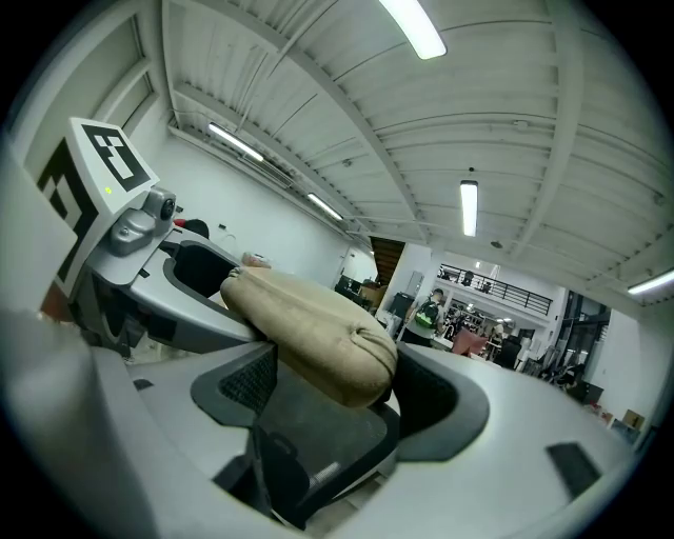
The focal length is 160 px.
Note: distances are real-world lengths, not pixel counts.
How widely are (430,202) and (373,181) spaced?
3.472 ft

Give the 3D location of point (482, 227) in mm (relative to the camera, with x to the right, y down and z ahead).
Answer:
(2546, -674, 2181)

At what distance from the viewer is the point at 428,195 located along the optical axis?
2.263m

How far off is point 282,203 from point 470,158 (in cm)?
426.0

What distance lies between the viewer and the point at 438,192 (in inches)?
81.00

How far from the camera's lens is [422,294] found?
3.250m

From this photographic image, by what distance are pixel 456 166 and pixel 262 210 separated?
4224 mm

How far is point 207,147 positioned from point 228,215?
1.648 m

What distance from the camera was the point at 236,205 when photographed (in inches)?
136.47

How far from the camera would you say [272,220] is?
4165mm

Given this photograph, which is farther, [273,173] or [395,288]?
[395,288]

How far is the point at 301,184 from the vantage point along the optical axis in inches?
147.14

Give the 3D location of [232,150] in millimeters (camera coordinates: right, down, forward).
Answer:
(-2360, -2611, 2711)

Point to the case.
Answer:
(311, 335)

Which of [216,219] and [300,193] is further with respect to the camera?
[300,193]

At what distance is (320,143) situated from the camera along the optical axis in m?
2.111

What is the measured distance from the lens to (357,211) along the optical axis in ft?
13.328
